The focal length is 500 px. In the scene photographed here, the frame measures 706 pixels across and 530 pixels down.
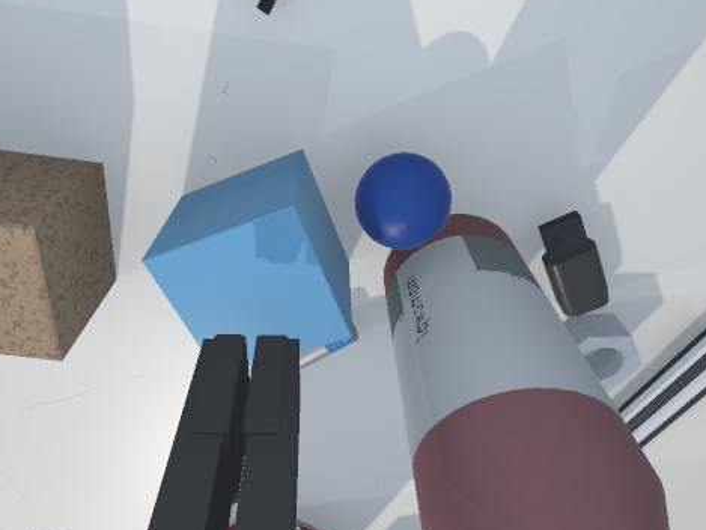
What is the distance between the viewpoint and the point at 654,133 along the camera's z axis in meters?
0.158

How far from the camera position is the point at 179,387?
0.669 ft

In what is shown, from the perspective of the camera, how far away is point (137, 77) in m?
0.142

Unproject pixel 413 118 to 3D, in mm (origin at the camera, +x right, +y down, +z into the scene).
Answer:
(17, -43, 152)

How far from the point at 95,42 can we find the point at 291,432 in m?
0.120

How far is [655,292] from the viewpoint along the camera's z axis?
18.7 cm

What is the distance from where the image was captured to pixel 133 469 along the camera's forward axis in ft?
0.757

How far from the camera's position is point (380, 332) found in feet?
0.630

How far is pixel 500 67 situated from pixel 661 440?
0.182m

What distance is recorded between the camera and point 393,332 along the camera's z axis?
14.8 cm

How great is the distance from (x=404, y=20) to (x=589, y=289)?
104 mm

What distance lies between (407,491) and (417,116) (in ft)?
0.592

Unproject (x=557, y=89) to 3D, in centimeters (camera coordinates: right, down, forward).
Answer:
(5.7, -4.9, 15.0)

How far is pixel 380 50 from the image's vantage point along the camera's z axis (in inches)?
5.60
